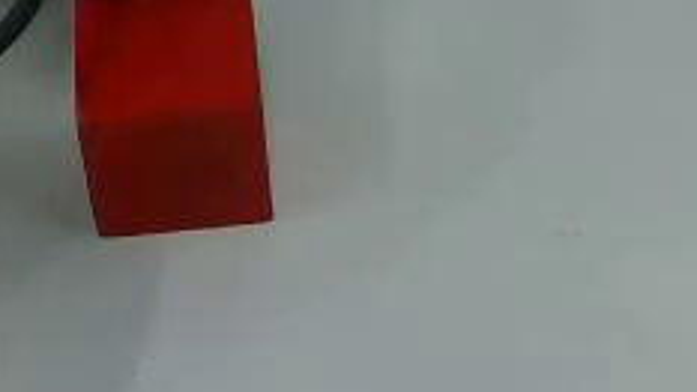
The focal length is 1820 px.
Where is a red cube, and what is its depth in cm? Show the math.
Pixel: (166, 52)
Endpoints: (80, 116), (262, 98)
Apparent size = √((262 - 80)² + (116 - 98)²) = 183 px
Actual size ≈ 4.6 cm
Distance from the camera = focal length × actual size / apparent size = 1820 × 4.6 / 183 = 45.7 cm
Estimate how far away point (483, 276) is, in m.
0.482
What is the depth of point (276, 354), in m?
0.469
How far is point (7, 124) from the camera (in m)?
0.527
